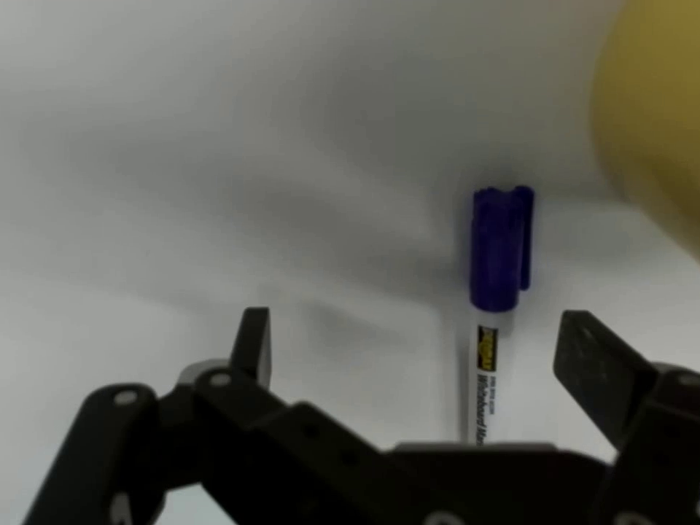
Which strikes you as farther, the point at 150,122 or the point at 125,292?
the point at 125,292

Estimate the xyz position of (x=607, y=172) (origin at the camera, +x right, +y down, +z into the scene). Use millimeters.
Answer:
(78, -27, 168)

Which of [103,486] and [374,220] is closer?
[103,486]

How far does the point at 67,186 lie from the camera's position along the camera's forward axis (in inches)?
6.25

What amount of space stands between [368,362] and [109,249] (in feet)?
0.332

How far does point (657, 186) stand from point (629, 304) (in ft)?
0.167

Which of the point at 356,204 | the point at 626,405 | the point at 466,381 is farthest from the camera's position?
the point at 466,381

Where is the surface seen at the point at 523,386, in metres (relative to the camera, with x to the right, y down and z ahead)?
(0.068, 0.049, 0.215)

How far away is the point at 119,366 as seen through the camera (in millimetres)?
198

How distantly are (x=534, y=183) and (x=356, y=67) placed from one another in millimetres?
66

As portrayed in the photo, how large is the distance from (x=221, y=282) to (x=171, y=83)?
0.219 ft

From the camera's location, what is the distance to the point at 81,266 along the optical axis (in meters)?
0.174

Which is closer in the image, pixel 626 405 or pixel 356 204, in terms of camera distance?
pixel 626 405

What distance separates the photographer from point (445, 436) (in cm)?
22.9

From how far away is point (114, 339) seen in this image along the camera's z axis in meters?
0.191

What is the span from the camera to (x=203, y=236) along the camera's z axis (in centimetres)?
17.1

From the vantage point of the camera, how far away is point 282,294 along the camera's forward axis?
18.5 cm

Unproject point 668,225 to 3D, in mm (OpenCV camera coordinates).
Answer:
(99, -12, 174)

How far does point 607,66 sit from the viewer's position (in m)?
0.150

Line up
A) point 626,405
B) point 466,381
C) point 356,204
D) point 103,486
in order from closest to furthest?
1. point 103,486
2. point 626,405
3. point 356,204
4. point 466,381

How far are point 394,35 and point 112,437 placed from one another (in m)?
0.117

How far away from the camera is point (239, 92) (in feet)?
0.485

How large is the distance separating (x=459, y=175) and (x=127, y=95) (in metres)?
0.099
